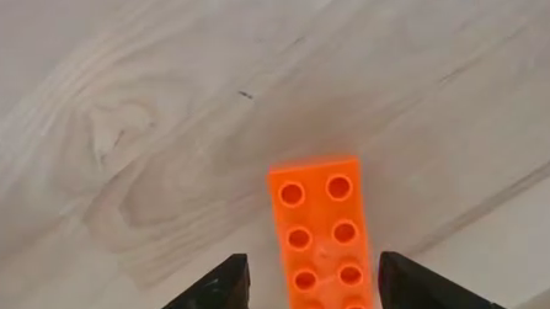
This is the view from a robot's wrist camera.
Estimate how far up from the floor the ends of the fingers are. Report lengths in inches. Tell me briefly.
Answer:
To bring its tips level with the floor, the hand must descend 2.3 inches.
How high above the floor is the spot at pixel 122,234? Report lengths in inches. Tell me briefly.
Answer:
Measured up from the floor, the spot at pixel 122,234 is at 0.0 inches.
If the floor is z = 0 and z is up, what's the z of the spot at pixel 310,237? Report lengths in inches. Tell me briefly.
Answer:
Relative to the floor, the height of the spot at pixel 310,237 is 1.9 inches.
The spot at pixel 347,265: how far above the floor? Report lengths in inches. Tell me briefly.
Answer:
The spot at pixel 347,265 is 1.8 inches above the floor.
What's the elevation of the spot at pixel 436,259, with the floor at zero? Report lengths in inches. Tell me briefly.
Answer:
Relative to the floor, the height of the spot at pixel 436,259 is 0.0 inches.
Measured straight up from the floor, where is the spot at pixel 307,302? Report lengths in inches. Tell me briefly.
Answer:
Relative to the floor, the height of the spot at pixel 307,302 is 1.8 inches.
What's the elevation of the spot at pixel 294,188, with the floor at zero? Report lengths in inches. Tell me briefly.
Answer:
Measured up from the floor, the spot at pixel 294,188 is at 1.7 inches.
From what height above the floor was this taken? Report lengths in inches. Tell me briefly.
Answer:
The camera is 6.2 inches above the floor.
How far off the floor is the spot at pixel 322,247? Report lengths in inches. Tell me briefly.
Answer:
The spot at pixel 322,247 is 1.8 inches above the floor.
